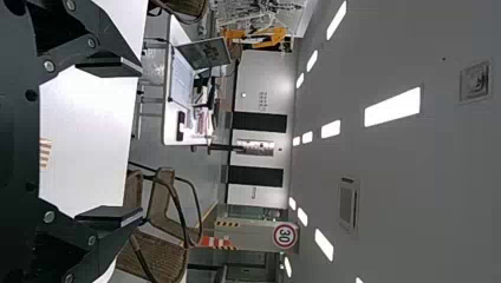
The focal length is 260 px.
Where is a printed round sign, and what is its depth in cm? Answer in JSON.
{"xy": [284, 234], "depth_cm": 472.2}
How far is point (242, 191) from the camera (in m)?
9.78
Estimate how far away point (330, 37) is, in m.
6.05
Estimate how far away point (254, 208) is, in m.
9.81
